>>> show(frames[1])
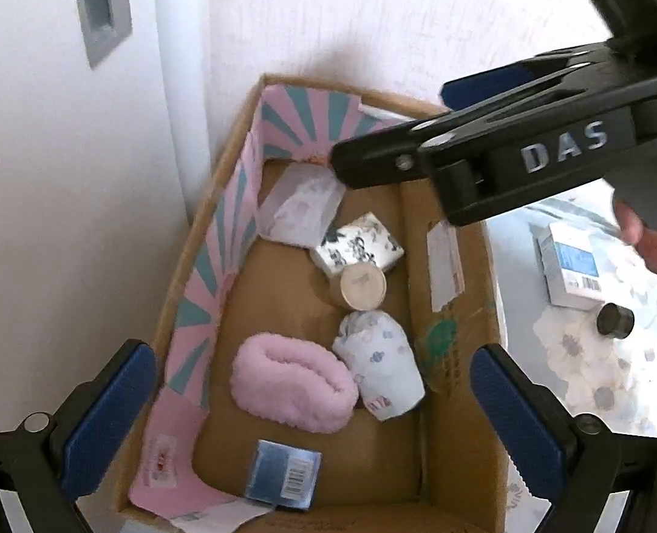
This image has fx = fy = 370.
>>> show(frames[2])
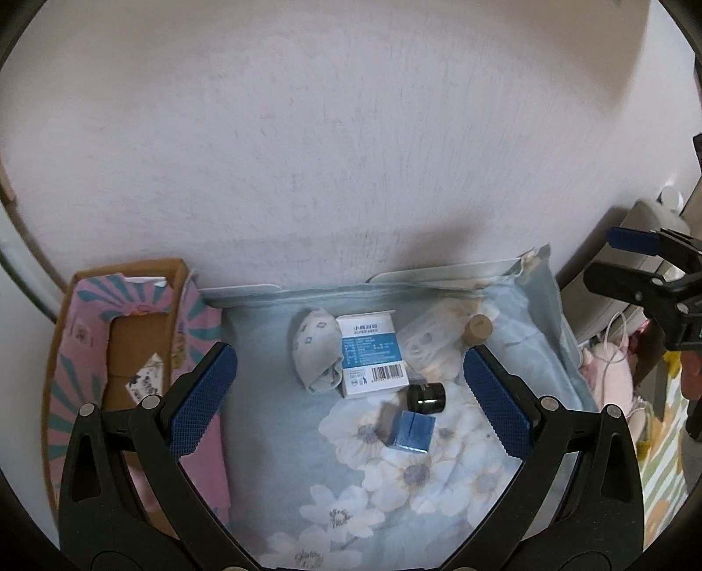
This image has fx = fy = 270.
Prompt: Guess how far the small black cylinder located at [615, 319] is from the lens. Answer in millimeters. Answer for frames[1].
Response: 327

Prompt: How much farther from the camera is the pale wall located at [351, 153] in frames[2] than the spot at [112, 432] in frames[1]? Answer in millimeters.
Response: 112

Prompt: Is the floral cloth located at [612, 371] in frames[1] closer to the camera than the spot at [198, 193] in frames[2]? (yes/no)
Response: No.

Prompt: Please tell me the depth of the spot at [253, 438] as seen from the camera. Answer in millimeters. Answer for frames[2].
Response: 248

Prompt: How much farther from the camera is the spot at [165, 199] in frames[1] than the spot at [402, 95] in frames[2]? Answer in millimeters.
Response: 172

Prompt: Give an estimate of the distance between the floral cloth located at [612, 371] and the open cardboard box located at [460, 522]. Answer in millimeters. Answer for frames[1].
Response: 287

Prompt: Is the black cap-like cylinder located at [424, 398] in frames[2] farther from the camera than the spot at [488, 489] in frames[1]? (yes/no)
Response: Yes.

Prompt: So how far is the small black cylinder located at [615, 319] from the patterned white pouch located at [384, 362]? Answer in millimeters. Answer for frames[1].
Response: 306

